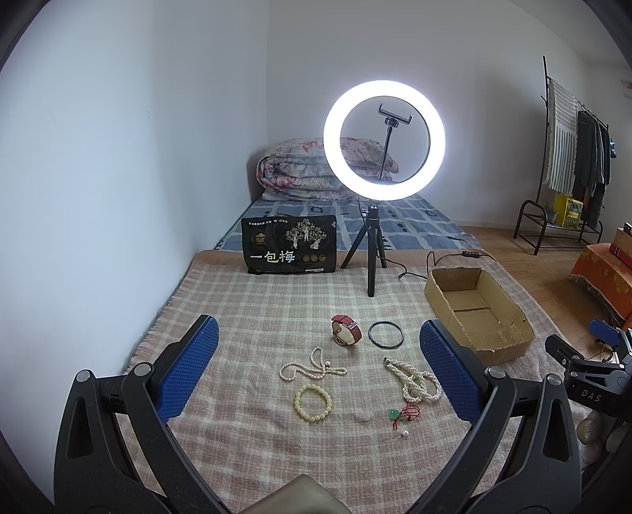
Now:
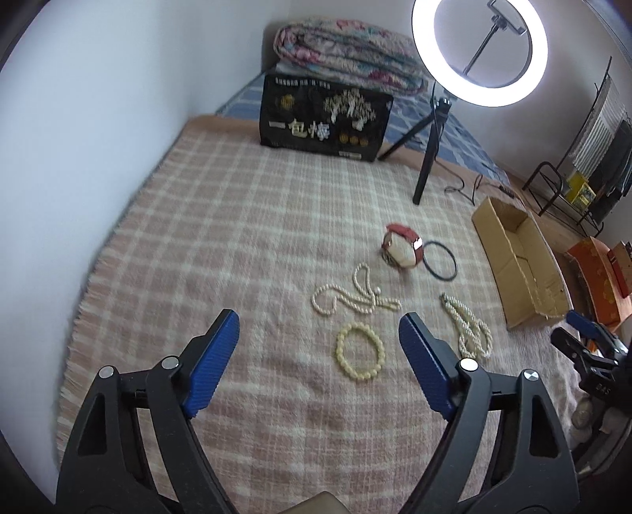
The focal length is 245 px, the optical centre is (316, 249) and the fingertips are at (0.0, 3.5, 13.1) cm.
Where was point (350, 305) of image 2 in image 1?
[306, 374]
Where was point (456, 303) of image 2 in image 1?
[398, 363]
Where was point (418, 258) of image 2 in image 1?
[357, 337]
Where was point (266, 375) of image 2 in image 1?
[246, 417]
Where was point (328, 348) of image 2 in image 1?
[289, 401]
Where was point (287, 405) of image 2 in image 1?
[259, 436]
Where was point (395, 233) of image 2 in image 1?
[336, 321]
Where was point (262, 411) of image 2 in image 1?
[242, 438]
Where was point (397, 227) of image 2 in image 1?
[337, 317]
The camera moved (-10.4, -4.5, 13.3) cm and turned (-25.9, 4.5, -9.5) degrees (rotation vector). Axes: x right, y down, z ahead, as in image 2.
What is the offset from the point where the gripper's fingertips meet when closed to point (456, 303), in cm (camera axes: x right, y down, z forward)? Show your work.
Match in image 1: (398, 363)
Lens distortion: too large to triangulate
Estimated depth ≈ 29.4 cm
Right of the camera ≈ 19.5 cm
Down from the camera ≈ 7.5 cm
From the fingertips = (right, down, depth) - fingertips = (19.5, 7.5, 29.4) - (0.0, 3.5, 13.1) = (19.5, 4.0, 16.3) cm
If I closed now, would that point be between the fingertips? no
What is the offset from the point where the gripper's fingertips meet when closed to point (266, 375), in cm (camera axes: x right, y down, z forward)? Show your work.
Match in image 1: (246, 417)
Lens distortion: too large to triangulate
Estimated depth ≈ 21.1 cm
Right of the camera ≈ -4.9 cm
Down from the camera ≈ 12.1 cm
From the fingertips = (right, down, depth) - fingertips = (-4.9, 12.1, 21.1) - (0.0, 3.5, 13.1) = (-4.9, 8.6, 8.0) cm
If I closed now, would that point be between the fingertips? no
